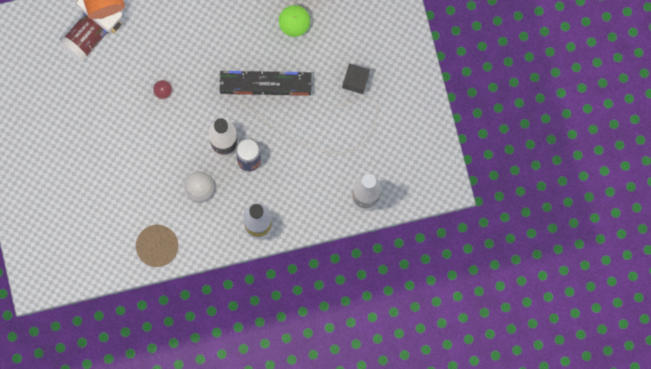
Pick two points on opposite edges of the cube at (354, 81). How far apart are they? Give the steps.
Actual span ~ 5.8 cm
Opposite edges: (352, 91), (359, 66)
Span in the image = sqrt((359 - 352)**2 + (91 - 66)**2) = 26 px
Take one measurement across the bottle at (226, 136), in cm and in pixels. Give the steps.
Actual span ~ 6.0 cm
Opposite edges: (209, 140), (236, 135)
Span in the image = sqrt((236 - 209)**2 + (140 - 135)**2) = 27 px
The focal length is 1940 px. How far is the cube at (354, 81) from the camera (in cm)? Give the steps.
Depth = focal length * actual span / span in the image = 1940 * 5.8 / 26 = 432.8 cm
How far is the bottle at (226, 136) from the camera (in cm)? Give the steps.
Depth = focal length * actual span / span in the image = 1940 * 6.0 / 27 = 431.1 cm
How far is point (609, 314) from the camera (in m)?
5.238
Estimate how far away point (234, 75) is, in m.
4.329
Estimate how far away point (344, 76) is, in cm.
437.0
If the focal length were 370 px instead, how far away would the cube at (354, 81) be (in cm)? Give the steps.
Depth = focal length * actual span / span in the image = 370 * 5.8 / 26 = 82.5 cm
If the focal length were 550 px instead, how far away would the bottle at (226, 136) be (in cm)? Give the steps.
Depth = focal length * actual span / span in the image = 550 * 6.0 / 27 = 122.2 cm
